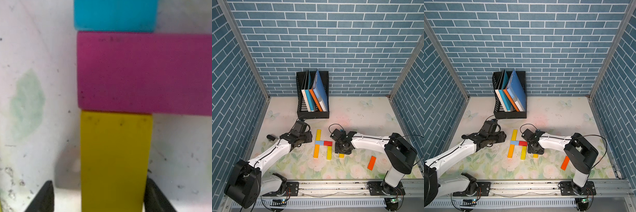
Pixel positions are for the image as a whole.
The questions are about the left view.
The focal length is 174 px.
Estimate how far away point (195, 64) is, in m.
0.062
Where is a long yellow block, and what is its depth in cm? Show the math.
Pixel: (116, 163)
Edges: (81, 173), (146, 175)
Span in the image = √((146 - 81)² + (175 - 173)²) = 65 px
Physical span ≈ 2.9 cm
Distance = focal length · physical span / span in the image = 174 · 2.9 / 65 = 7.8 cm
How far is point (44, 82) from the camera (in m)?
0.085
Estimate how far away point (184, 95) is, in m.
0.066
